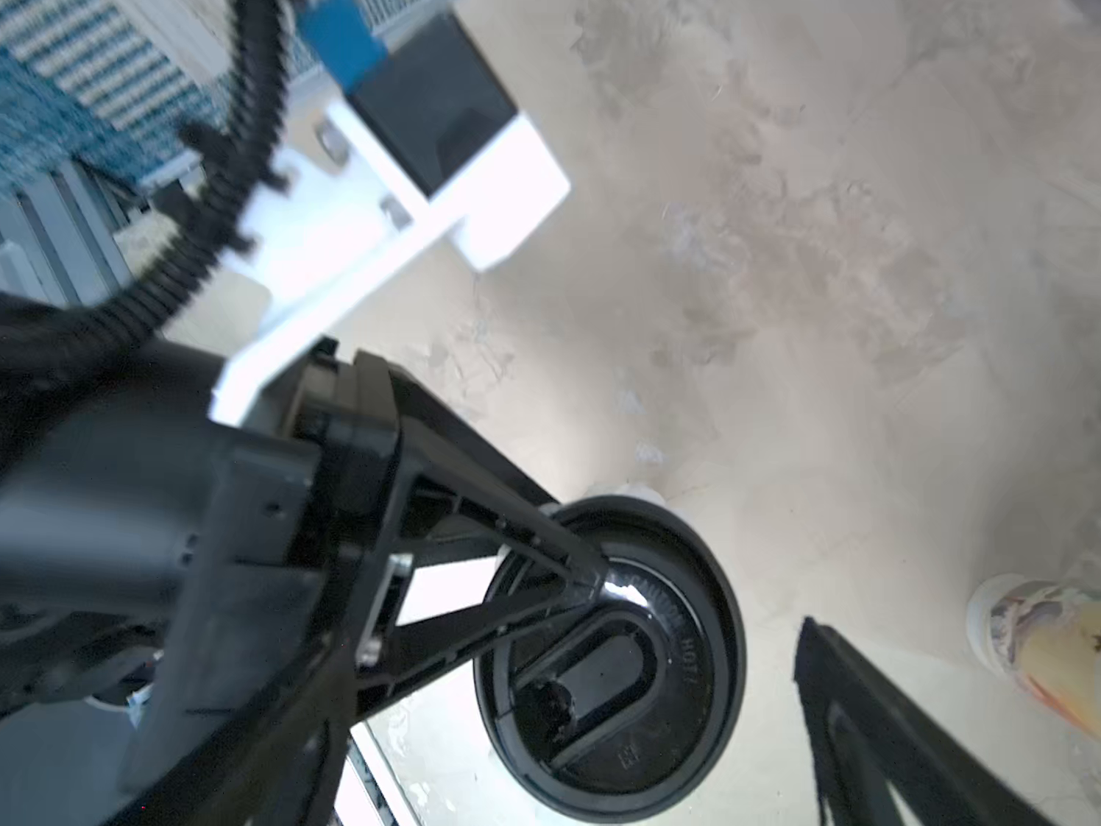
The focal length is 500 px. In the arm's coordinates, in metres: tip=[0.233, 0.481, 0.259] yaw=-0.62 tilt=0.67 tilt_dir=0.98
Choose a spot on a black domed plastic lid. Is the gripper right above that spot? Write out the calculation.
Black domed plastic lid: pixel (616, 660)
Spot straight below the gripper: (586, 598)
Offset right in the image ≈ 0.009 m
Offset up in the image ≈ -0.017 m
Image right, in the arm's axes = (cos(yaw), sin(yaw)) = (cos(-0.62), sin(-0.62)) = (0.814, -0.581)
Image up, in the arm's axes = (-sin(yaw), cos(yaw)) = (0.581, 0.814)
Move = offset right × image right + offset up × image up = 0.009 × (0.814, -0.581) + (-0.017) × (0.581, 0.814) = (-0.003, -0.019) m
Target = tip + move = (0.233, 0.481) + (-0.003, -0.019) = (0.230, 0.462) m
Length of the move = √((-0.003)² + (-0.019)²) = 0.019 m
Lined up (within 0.02 m)? 0.019 < 0.02, so yes
